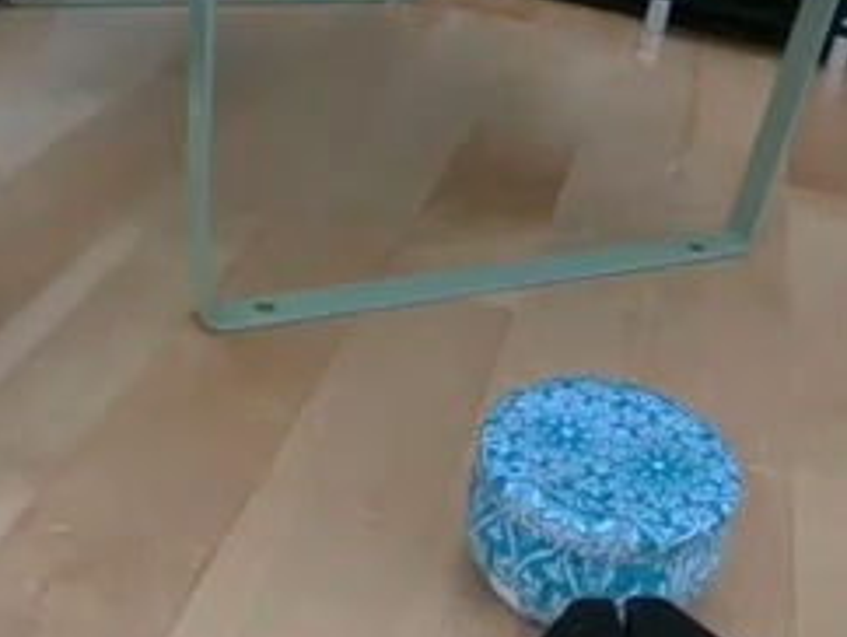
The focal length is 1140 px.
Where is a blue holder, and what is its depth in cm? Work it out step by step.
Position in the image: (603, 495)
Endpoints: (470, 500), (736, 500)
Size in pixels = 736 - 470 = 266 px
Real size: about 6.0 cm
Depth = focal length * real size / size in pixels = 1140 * 6.0 / 266 = 25.7 cm
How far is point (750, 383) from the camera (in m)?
0.37
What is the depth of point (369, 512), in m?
0.29
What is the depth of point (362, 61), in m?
0.55
